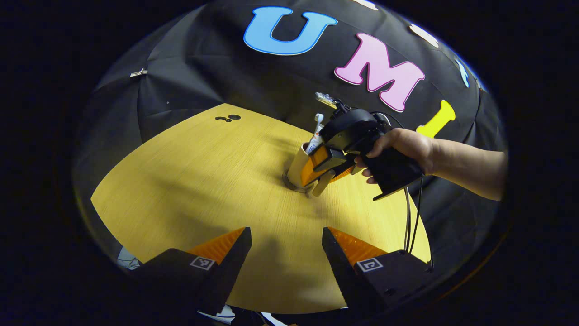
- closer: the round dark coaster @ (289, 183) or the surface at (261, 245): the surface at (261, 245)
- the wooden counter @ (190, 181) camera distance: 0.25 m
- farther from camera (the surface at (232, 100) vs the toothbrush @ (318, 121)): the surface at (232, 100)
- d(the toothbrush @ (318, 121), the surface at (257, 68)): 0.39 m
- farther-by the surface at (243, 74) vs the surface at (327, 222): 0.15 m
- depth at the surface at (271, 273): 0.17 m
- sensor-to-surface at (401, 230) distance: 0.32 m
